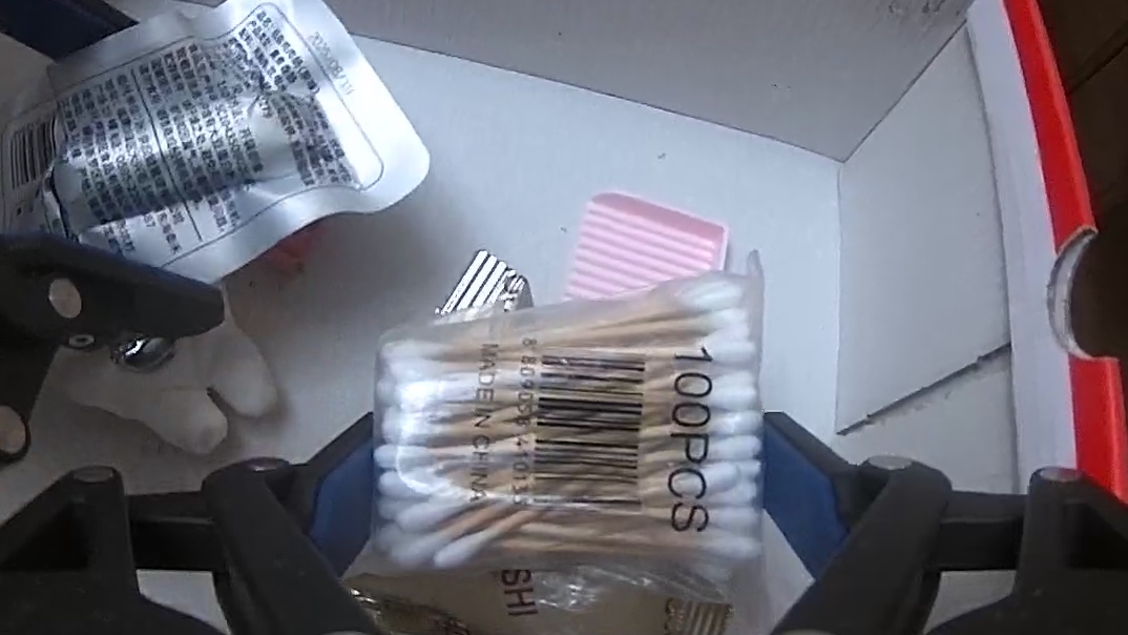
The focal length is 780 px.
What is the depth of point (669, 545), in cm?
12.3
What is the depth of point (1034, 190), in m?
0.15
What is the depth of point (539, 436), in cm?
12.7
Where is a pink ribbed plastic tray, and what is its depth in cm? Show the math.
Location: (634, 245)
Edges: (576, 245), (726, 245)
Size in pixels = 726 - 576 = 150 px
Actual size ~ 4.7 cm
Distance from the camera = focal length * actual size / size in pixels = 780 * 4.7 / 150 = 24.4 cm
